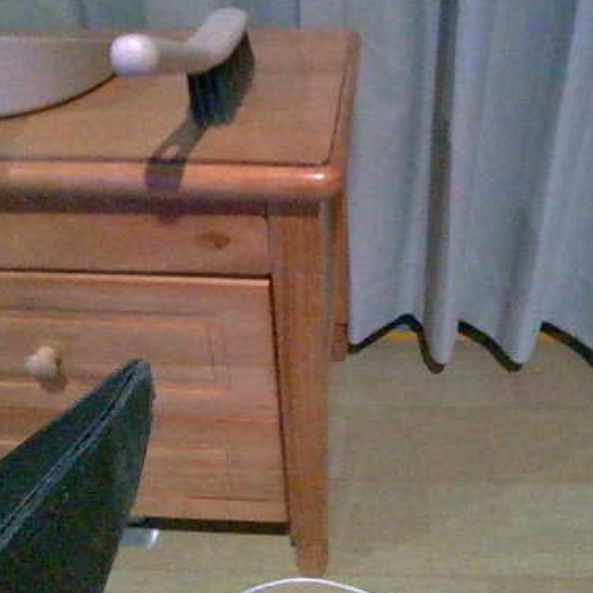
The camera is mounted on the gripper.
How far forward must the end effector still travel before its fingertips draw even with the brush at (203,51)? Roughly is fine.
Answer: 37 cm
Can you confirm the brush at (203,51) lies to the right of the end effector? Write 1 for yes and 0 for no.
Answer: 0
